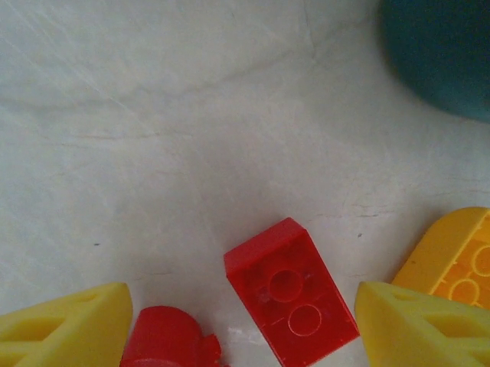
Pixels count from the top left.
Lateral offset direction of the small red studded plastic brick at (278,274) relative to the TCP: left or right?
Right for the small red studded plastic brick at (278,274).

